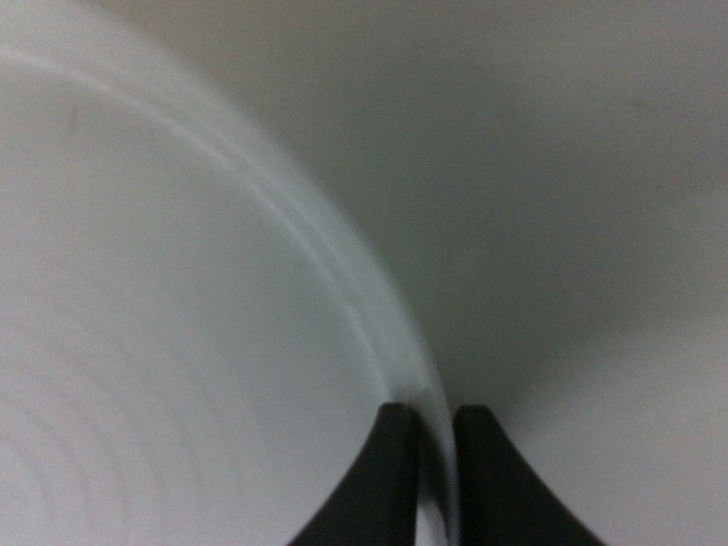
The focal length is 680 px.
Operator: Judging from the image, how far is the spot at 179,179 from the white bowl at 111,317?
Robot: 2.9 centimetres
Operator: depth of the spot at 552,32
Robot: 10.9 centimetres
Operator: Compare the spot at 358,478 with the spot at 258,28: which one is closer to the camera?
Robot: the spot at 358,478
Operator: Find the distance between the white bowl at 111,317 and the camera.
Robot: 13.0 centimetres
